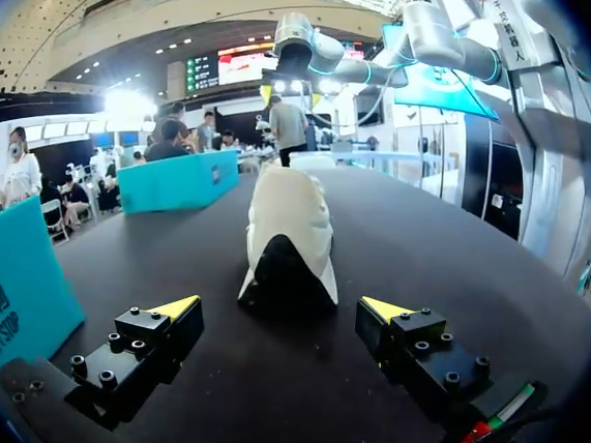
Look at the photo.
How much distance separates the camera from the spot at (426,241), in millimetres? The distance from the camera to the spot at (426,241) is 296 mm.
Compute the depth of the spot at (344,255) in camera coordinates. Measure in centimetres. The distance from the camera to the spot at (344,255) is 28.0 cm.
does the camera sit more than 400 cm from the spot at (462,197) no
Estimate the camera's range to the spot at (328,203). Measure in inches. Relative to the camera, the spot at (328,203) sits at a depth of 20.3 in.
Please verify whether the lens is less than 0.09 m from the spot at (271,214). no
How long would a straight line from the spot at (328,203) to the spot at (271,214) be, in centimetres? Taking depth into account, the spot at (328,203) and the spot at (271,214) are 37.1 cm apart.
